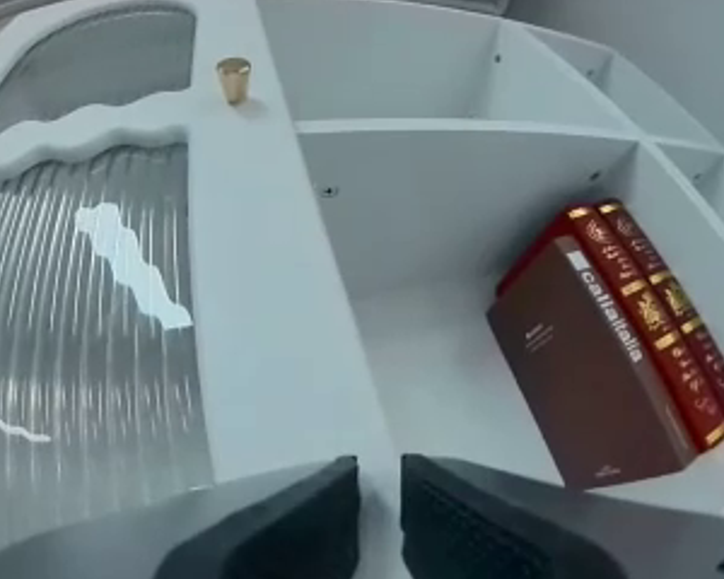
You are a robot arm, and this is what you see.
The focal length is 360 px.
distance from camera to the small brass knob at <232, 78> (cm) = 18
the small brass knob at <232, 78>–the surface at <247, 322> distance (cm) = 14
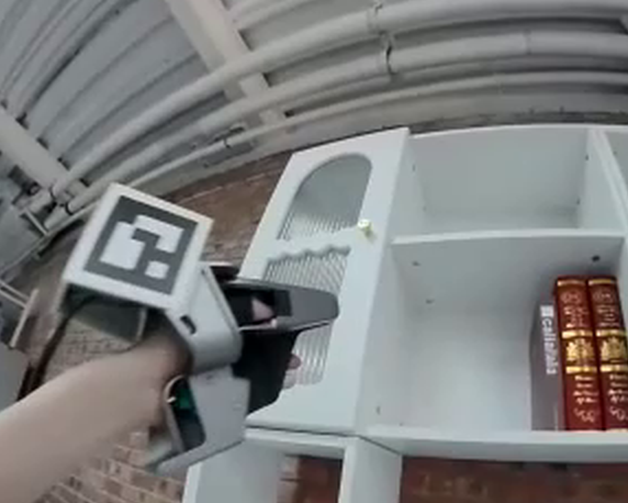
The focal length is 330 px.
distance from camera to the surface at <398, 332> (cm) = 56
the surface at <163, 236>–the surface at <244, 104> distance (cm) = 153
